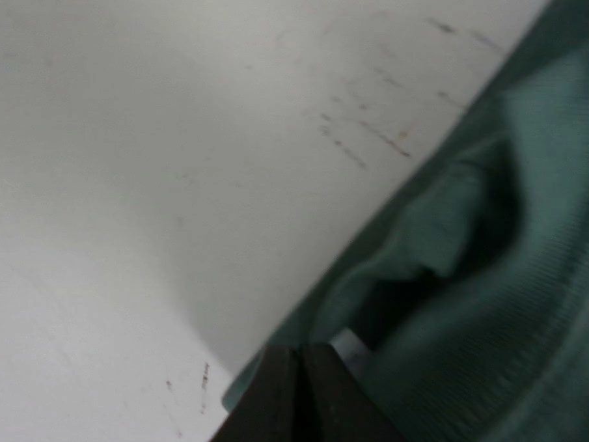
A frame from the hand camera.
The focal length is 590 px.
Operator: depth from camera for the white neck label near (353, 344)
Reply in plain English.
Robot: 14.7 centimetres from the camera.
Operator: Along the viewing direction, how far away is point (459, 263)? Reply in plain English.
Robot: It's about 14.0 centimetres away.
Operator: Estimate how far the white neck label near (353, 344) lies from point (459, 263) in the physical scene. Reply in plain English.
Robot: My estimate is 3.3 centimetres.
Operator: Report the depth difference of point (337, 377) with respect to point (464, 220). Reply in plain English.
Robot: -4.1 centimetres, approximately.
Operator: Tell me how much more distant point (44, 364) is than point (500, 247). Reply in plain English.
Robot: It's 5.9 centimetres deeper.
